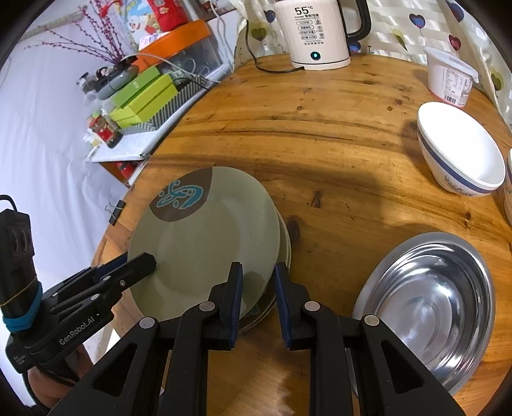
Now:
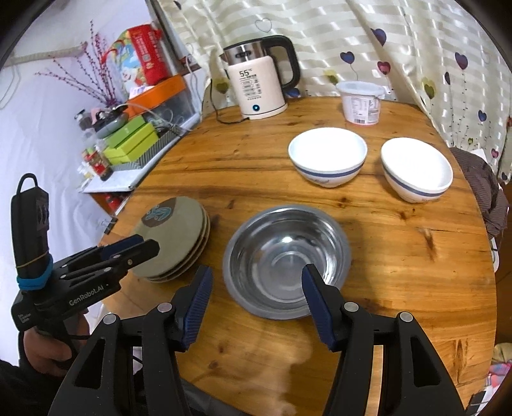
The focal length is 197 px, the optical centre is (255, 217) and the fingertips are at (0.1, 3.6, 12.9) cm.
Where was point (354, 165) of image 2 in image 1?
[500, 180]
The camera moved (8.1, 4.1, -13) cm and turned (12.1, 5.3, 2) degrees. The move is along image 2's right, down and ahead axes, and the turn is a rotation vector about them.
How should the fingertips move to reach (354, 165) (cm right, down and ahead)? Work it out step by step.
Match in image 1: (500, 180)
Lens distortion: too large to triangulate
Depth by eye ≈ 21.1 cm
Right of the camera ≈ 12.0 cm
Down from the camera ≈ -6.3 cm
Offset = (right, down, depth) - fingertips = (12.0, -6.3, 21.1) - (0.1, 3.6, 12.9) = (11.9, -9.9, 8.2) cm
Between the fingers? no
